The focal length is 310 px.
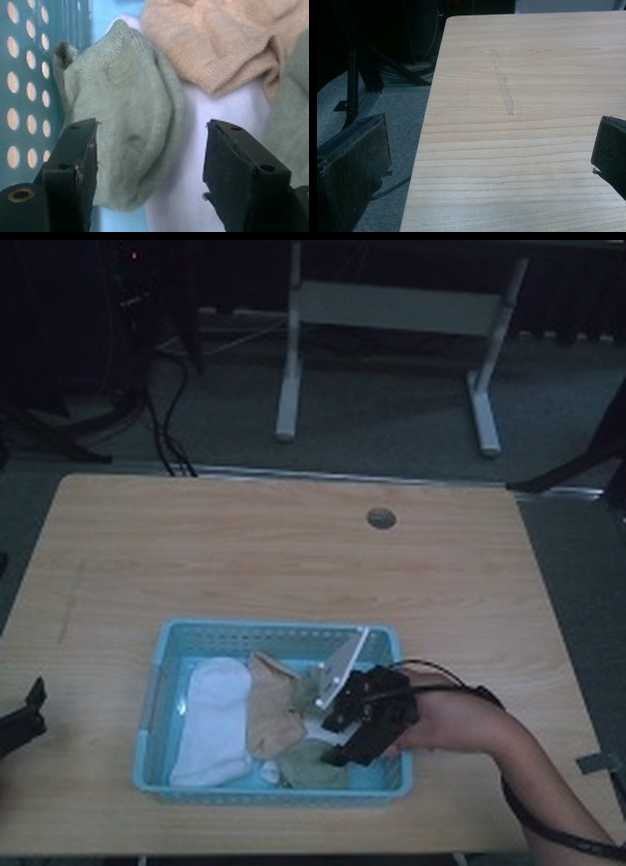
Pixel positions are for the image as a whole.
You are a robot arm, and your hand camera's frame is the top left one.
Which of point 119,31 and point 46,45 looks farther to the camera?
point 46,45

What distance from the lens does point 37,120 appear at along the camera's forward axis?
13.6 centimetres

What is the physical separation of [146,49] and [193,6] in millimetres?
57

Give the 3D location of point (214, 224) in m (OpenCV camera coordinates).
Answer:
(0.025, 0.047, 0.133)

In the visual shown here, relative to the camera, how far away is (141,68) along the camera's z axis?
113 mm

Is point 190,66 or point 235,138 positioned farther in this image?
point 190,66

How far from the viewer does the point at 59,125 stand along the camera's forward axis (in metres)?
0.16

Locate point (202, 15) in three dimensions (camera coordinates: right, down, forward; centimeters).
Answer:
(2.3, -4.9, 15.5)

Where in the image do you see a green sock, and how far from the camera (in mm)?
(129, 124), 109 mm

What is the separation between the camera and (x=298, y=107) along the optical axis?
0.12 metres

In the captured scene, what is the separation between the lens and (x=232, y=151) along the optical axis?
85 millimetres

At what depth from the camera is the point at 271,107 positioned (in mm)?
135

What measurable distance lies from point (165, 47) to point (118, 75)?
0.123 feet

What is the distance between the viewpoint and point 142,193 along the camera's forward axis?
0.11 m

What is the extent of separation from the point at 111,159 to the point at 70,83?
0.05 m

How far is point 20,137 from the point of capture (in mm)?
120

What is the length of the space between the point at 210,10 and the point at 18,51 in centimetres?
9.3

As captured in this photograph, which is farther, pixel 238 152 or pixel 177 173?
pixel 177 173
